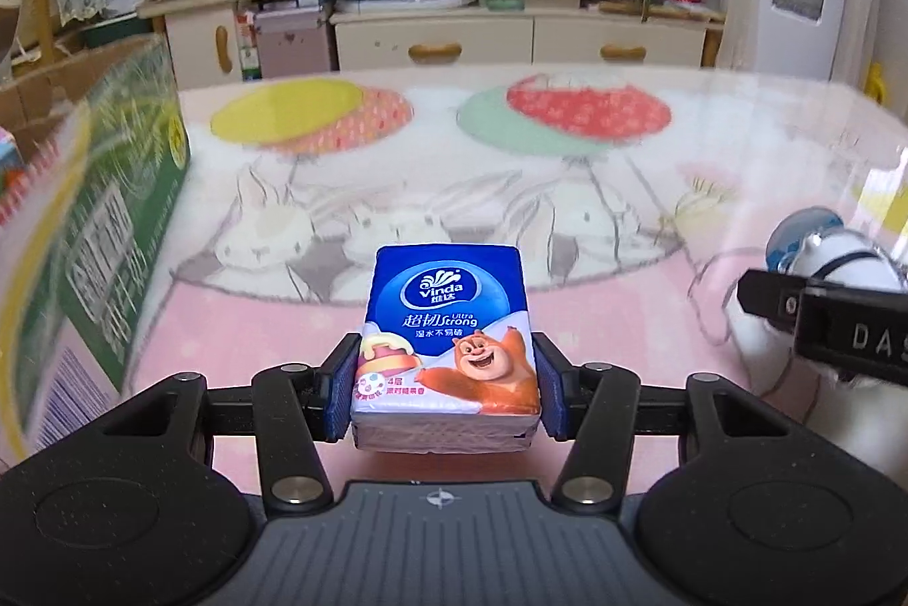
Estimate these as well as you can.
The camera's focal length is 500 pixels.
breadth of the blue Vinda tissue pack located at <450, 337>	45 millimeters
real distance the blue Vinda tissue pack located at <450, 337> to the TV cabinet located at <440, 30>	1108 millimeters
